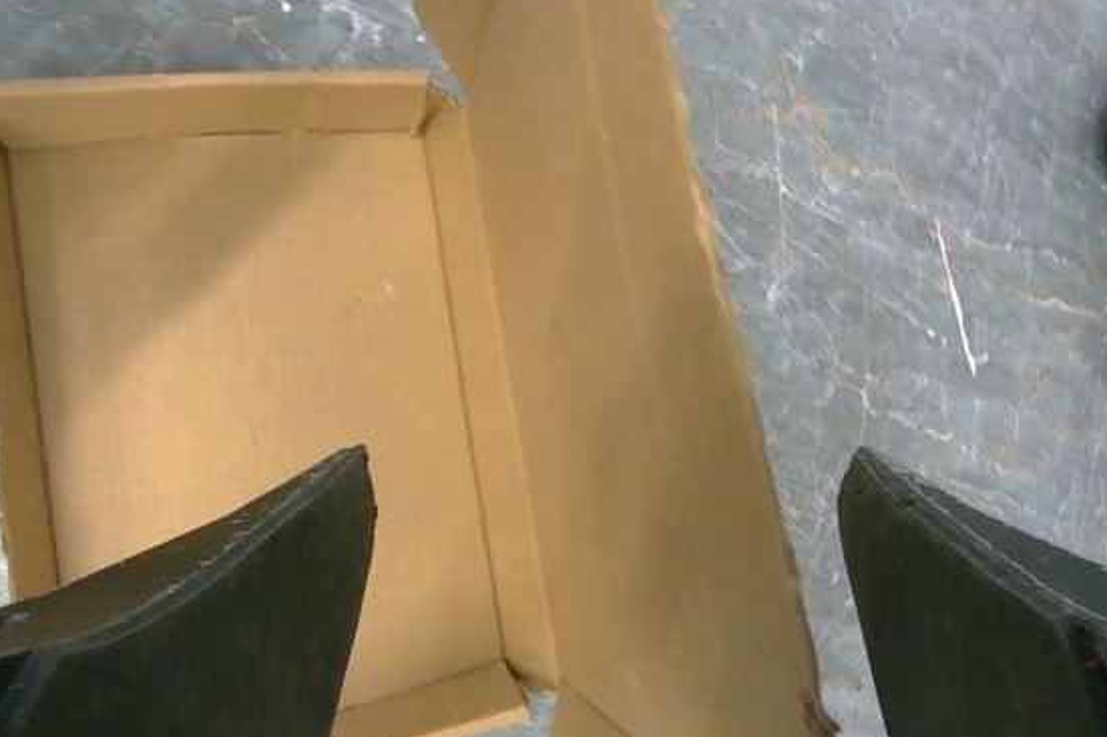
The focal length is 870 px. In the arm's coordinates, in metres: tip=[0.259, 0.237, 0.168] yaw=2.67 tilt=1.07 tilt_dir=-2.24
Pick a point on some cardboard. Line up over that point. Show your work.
Cardboard: at (314, 264)
Where the gripper would land: (458, 480)
Gap right in the picture ≈ -0.051 m
Gap up in the picture ≈ 0.071 m
Picture right, in the arm's axes = (cos(yaw), sin(yaw)) = (cos(2.67), sin(2.67)) = (-0.891, 0.454)
Picture up, in the arm's axes = (-sin(yaw), cos(yaw)) = (-0.454, -0.891)
Move = gap right * picture right + gap up * picture up = -0.051 * (-0.891, 0.454) + 0.071 * (-0.454, -0.891) = (0.013, -0.086) m
Goal = tip + move = (0.259, 0.237) + (0.013, -0.086) = (0.272, 0.151) m
Distance to move = sqrt(0.013^2 + (-0.086)^2) = 0.087 m
Lined up to begin with (within 0.02 m)? 0.087 >= 0.02, so no
